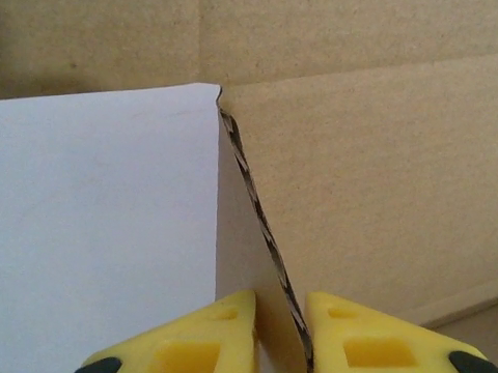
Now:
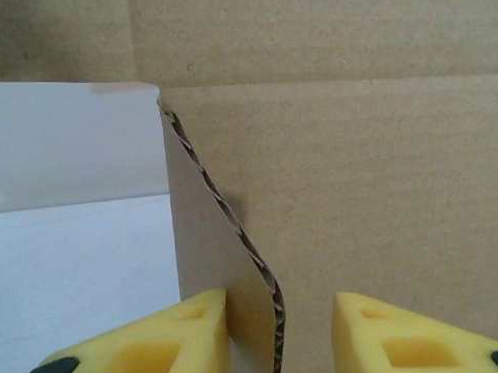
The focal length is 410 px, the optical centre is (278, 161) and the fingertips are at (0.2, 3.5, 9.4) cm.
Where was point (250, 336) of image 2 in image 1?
[277, 337]
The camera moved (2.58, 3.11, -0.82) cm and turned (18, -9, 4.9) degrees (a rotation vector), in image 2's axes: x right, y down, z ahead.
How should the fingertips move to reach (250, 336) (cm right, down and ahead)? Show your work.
In image 1: (277, 337)
Lens distortion: small
With the camera's turn undone = (277, 337) rotated by (-18, 9, -4.9) degrees = (375, 522)
Disparity in y = 522 - 336 = 186 px
Pixels from centre = 522 - 161 = 361 px
Depth = (focal length * move down - pixels from centre * move ahead) / disparity = (410 * 3.11 - 361 * (-0.82)) / 186 = (1275.1 - (-296.02)) / 186 = 1571.12 / 186 = 8.4 cm
Right of the camera = (x - centre x) * depth / focal length = (250 - 278) * 8.4 / 410 = -0.6 cm
Down from the camera = (y - centre y) * depth / focal length = (336 - 161) * 8.4 / 410 = 3.6 cm
Offset = (right, down, depth) - fingertips = (-0.6, 3.6, 8.4) - (0.2, 3.5, 9.4) = (-0.8, 0.1, -1.0) cm
Between the fingers? yes
